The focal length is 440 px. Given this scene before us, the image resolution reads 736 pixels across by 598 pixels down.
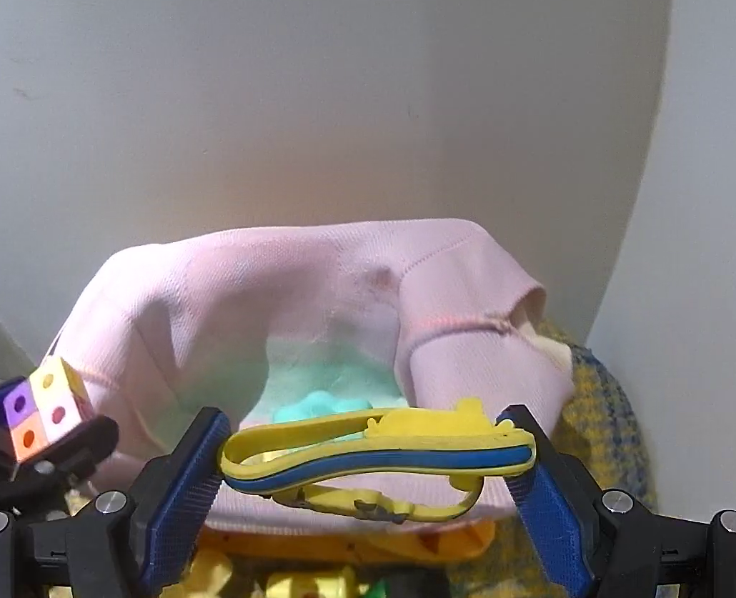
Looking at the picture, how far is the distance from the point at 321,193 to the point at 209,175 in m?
0.100

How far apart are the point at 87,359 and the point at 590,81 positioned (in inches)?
15.84

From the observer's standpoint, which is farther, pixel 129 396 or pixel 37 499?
pixel 129 396

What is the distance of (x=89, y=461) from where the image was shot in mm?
136

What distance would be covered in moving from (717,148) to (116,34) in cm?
45.9

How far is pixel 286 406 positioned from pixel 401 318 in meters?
0.151

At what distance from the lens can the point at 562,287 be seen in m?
0.411

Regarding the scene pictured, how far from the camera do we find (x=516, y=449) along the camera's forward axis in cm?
8.8

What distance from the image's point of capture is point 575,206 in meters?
0.345

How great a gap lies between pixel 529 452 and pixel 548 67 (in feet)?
0.938

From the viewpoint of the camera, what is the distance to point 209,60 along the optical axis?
28.0 cm

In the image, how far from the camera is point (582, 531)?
6.5 centimetres

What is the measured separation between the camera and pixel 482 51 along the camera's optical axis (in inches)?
10.47

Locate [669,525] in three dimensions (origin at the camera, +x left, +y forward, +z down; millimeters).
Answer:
(-61, 64, 46)

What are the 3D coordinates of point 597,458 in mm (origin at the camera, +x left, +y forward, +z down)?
(-181, 293, 126)

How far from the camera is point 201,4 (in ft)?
0.813

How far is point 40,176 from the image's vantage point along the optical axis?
35.7 centimetres

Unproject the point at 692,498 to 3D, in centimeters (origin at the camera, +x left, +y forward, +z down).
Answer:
(-24.0, 23.1, 14.8)

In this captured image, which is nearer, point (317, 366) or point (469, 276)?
point (469, 276)

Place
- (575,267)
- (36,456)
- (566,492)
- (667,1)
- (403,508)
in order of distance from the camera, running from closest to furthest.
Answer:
(566,492), (403,508), (36,456), (667,1), (575,267)

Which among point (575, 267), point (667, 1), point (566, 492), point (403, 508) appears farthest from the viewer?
point (575, 267)

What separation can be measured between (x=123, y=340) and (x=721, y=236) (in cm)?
41.7

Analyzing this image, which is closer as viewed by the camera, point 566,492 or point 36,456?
point 566,492
